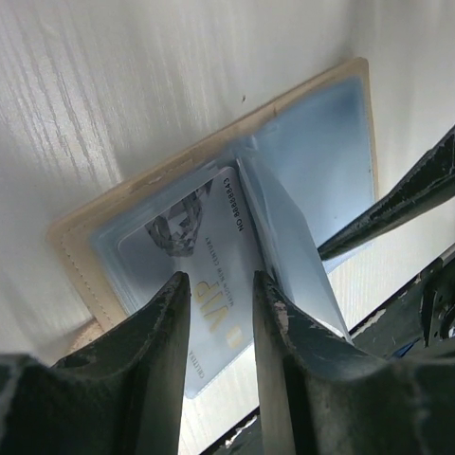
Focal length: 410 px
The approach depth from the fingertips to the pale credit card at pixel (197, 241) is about 0.6 inches.
